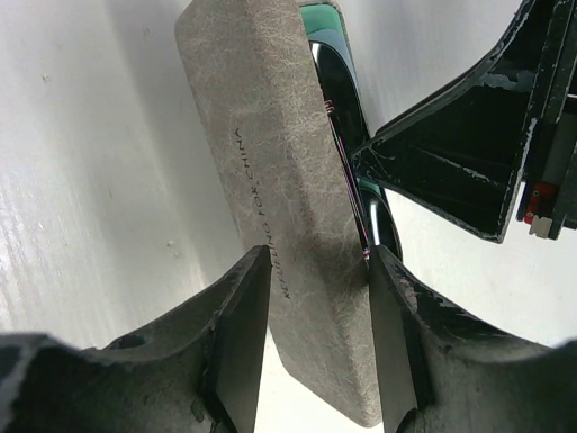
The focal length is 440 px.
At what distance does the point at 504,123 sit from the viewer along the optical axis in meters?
0.15

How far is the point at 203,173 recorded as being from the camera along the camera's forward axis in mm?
201

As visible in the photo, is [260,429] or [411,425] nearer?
[411,425]

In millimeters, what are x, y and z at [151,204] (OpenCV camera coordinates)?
(-58, -5, 193)

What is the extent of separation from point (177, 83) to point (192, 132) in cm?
2.2

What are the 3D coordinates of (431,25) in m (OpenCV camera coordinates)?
(0.085, -0.114, 0.251)

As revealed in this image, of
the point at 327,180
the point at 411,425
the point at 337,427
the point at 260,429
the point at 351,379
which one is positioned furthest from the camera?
the point at 337,427

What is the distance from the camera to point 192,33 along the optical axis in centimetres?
15.4

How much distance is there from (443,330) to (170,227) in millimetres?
145

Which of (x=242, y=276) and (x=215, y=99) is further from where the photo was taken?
(x=215, y=99)

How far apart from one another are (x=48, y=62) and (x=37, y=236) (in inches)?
2.63

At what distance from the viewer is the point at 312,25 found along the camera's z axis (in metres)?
0.20

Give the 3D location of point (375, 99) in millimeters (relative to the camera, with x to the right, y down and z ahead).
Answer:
(48, -65, 238)

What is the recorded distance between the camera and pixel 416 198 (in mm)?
192

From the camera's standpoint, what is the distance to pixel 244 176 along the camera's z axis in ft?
0.54

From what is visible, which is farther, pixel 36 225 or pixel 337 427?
pixel 337 427

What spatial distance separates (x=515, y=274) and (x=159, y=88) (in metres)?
0.27

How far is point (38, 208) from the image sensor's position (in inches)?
6.88

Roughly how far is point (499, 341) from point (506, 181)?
0.11 metres

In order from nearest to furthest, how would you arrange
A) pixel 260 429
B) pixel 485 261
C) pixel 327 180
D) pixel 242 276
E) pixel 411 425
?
pixel 411 425 → pixel 242 276 → pixel 327 180 → pixel 260 429 → pixel 485 261

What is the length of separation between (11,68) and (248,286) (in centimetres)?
13.1

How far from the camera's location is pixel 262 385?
0.740ft

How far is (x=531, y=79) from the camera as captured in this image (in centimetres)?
14.0
